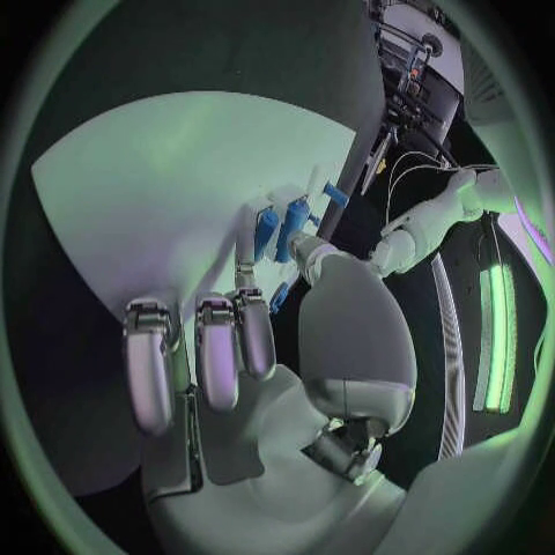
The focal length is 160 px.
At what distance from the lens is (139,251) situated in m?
0.064

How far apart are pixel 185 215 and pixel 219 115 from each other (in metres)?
0.049

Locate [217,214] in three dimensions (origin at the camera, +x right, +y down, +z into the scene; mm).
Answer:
(-39, -35, 101)

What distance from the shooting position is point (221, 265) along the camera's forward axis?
0.442 ft

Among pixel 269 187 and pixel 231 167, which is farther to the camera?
pixel 269 187

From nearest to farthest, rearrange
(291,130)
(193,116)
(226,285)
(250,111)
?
(193,116) → (250,111) → (291,130) → (226,285)

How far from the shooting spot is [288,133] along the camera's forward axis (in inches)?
4.29

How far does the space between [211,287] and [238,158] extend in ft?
0.302

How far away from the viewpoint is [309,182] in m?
0.187

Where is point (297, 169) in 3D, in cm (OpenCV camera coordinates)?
(2.6, -9.2, 15.0)

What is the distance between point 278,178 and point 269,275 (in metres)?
0.145

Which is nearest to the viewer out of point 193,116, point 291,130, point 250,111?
point 193,116

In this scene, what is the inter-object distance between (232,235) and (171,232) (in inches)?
2.20

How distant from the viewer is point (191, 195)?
0.077m

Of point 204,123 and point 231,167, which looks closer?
point 204,123

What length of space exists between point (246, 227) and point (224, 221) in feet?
0.075

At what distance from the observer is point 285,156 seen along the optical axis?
0.123 meters

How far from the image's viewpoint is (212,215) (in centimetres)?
9.7

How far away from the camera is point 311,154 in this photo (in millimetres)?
154

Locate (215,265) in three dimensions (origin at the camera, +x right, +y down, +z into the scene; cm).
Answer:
(-5.0, -0.8, 12.8)

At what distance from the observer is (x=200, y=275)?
11.8 centimetres

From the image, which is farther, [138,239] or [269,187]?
[269,187]

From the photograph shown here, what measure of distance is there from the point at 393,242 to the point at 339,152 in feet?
0.783
